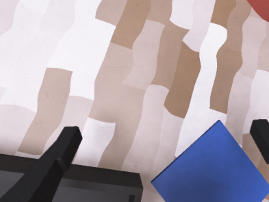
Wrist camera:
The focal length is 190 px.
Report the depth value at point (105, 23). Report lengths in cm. about 16.1 cm
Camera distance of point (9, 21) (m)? about 0.158 m
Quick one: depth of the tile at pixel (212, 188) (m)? about 0.152 m
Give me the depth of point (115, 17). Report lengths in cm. about 16.2 cm
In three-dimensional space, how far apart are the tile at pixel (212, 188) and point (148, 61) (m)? about 0.117 m
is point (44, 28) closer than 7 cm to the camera no
